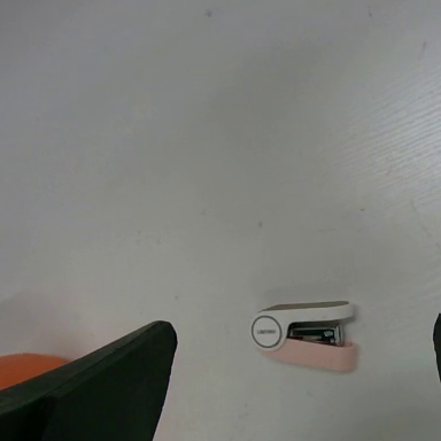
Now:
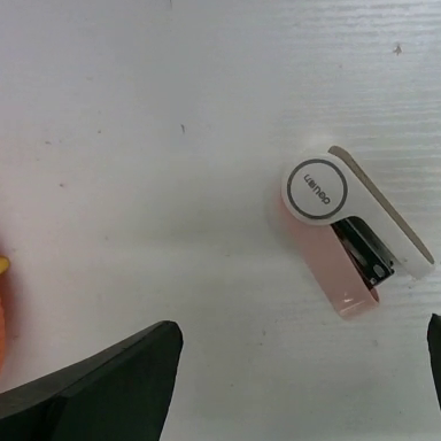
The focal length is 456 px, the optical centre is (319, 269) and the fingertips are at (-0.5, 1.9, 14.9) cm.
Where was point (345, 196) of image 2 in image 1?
[278, 324]
